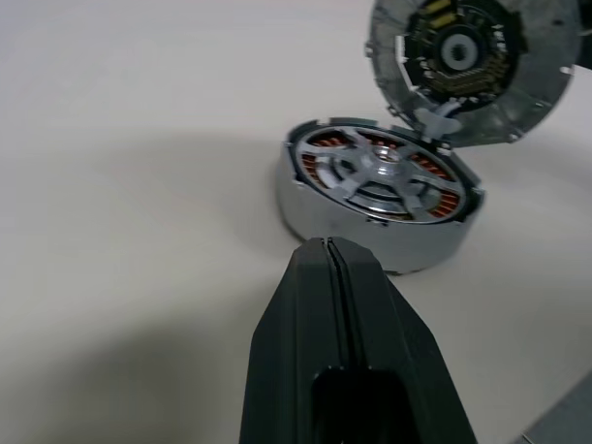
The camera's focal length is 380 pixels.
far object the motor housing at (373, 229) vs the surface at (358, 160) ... The surface at (358, 160).
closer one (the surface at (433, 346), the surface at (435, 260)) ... The surface at (433, 346).
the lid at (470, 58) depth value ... 14.9 centimeters.
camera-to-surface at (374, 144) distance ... 18.5 centimeters.
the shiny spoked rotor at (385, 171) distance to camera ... 16.5 centimeters.
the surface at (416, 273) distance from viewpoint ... 16.3 centimeters.
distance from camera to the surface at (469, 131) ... 16.3 centimeters.
